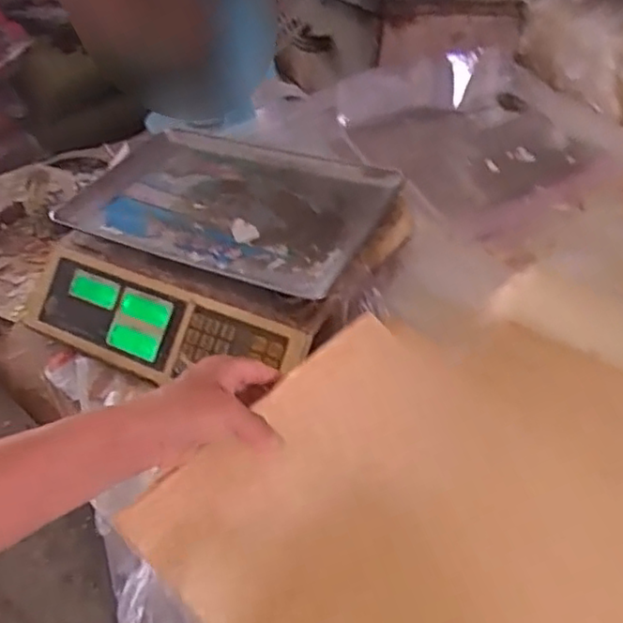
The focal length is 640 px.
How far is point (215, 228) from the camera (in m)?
0.676
